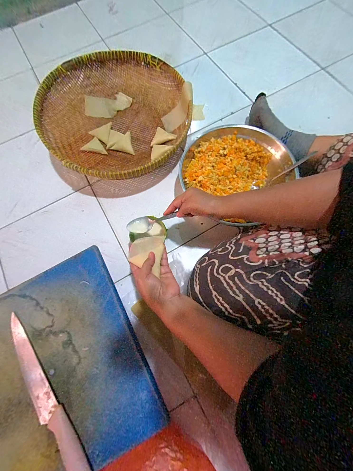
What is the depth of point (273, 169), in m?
0.480
